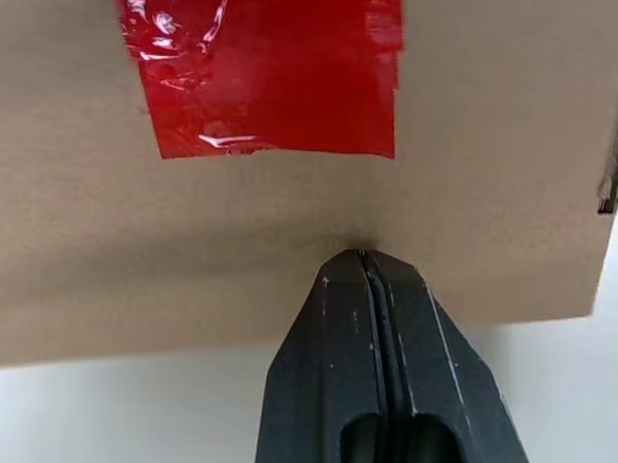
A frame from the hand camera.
<question>Depth of the red tape at (259, 45) from the viewer?</question>
<answer>It's about 2.8 inches away.</answer>
<question>Checking: how far is the spot at pixel (60, 63) from my camera right now?</question>
<answer>3.0 inches, roughly.</answer>
<question>How far into the scene is the spot at pixel (411, 130), counting from the camera?</question>
<answer>Around 3.2 inches.</answer>
<question>Is the gap between the camera and the spot at pixel (40, 190) smaller than 6 inches?</question>
<answer>yes</answer>
